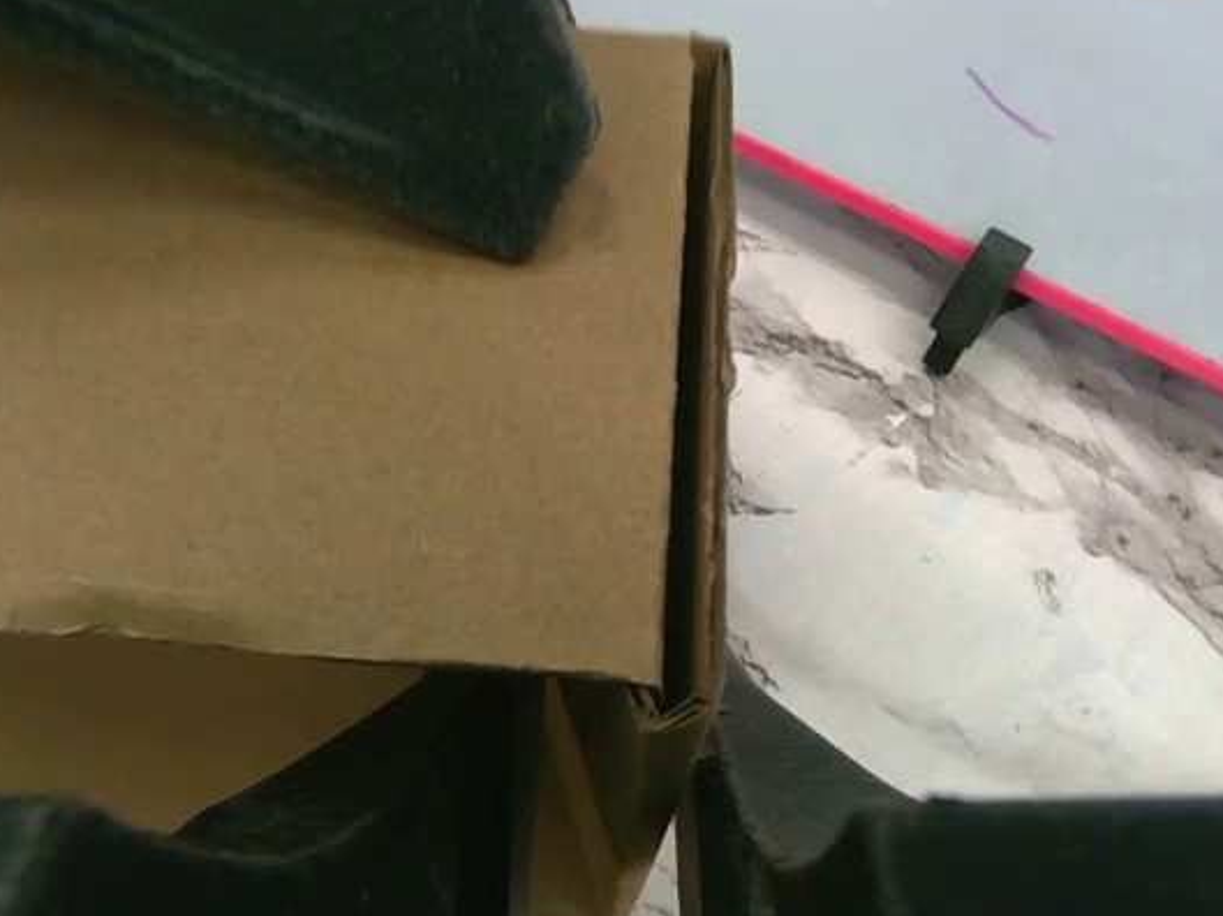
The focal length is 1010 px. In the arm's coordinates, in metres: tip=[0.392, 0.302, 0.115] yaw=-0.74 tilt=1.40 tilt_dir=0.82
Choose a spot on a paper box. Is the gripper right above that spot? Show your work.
Paper box: pixel (144, 456)
Where the gripper would land: (601, 625)
Offset right in the image ≈ -0.032 m
Offset up in the image ≈ -0.020 m (as if seen from straight overhead; perspective puts the point's pixel above the landing spot)
Image right, in the arm's axes = (cos(yaw), sin(yaw)) = (cos(-0.74), sin(-0.74)) = (0.738, -0.674)
Image up, in the arm's axes = (-sin(yaw), cos(yaw)) = (0.674, 0.738)
Move = offset right × image right + offset up × image up = -0.032 × (0.738, -0.674) + (-0.020) × (0.674, 0.738) = (-0.037, 0.007) m
New position = tip + move = (0.392, 0.302) + (-0.037, 0.007) = (0.355, 0.309) m
Length of the move = √((-0.037)² + 0.007²) = 0.038 m
Lined up (within 0.02 m)? 0.038 ≥ 0.02, so no
